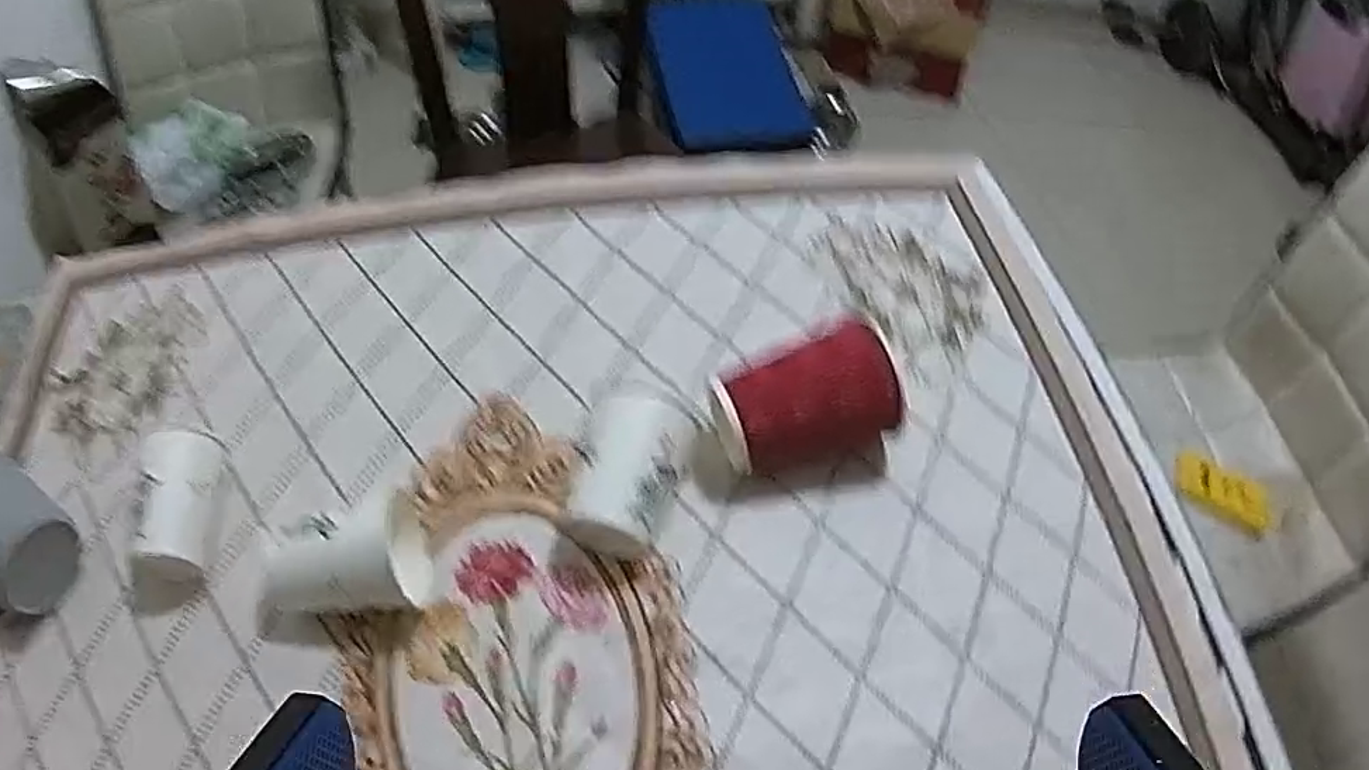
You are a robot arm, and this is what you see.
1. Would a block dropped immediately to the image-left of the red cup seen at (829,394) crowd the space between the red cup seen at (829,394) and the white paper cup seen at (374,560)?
Yes.
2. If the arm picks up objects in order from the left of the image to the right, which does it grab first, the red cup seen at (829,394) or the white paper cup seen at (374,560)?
The white paper cup.
